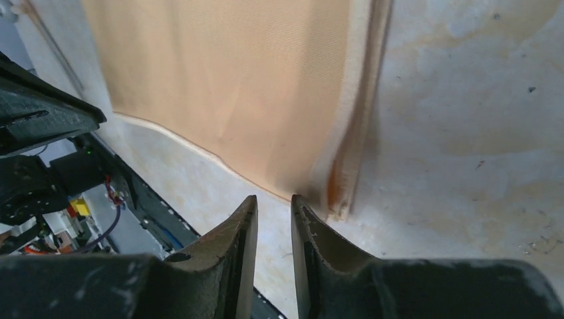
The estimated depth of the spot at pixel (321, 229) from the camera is 0.098 metres.
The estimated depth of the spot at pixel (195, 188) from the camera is 0.283 metres.
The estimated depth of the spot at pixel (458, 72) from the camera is 0.096 metres.
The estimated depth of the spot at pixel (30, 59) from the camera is 0.525 metres.
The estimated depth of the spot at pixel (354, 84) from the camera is 0.119 metres.
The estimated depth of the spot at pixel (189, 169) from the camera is 0.273 metres.
